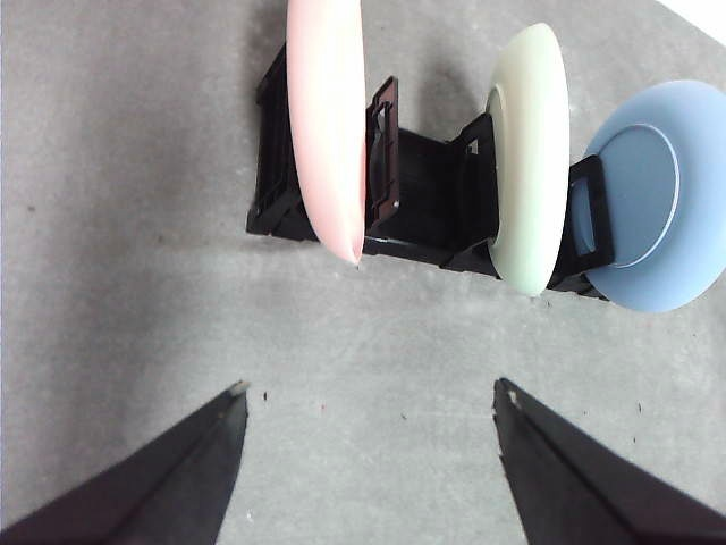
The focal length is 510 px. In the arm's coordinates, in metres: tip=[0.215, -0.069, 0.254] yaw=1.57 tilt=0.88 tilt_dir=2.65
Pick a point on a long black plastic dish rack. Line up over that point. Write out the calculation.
Long black plastic dish rack: at (427, 215)
Going straight down, the gripper lands at: (183, 453)
Offset right in the picture ≈ 0.174 m
Offset up in the picture ≈ 0.198 m
Picture right, in the arm's axes = (cos(yaw), sin(yaw)) = (cos(1.57), sin(1.57)) = (0.001, 1.000)
Picture up, in the arm's axes = (-sin(yaw), cos(yaw)) = (-1.000, 0.001)
Move = offset right × picture right + offset up × picture up = 0.174 × (0.001, 1.000) + 0.198 × (-1.000, 0.001) = (-0.198, 0.174) m
Target = tip + move = (0.215, -0.069) + (-0.198, 0.174) = (0.017, 0.105) m
Distance to move = √((-0.198)² + 0.174²) = 0.264 m
Lined up before moving (within 0.02 m)? 0.264 ≥ 0.02, so no
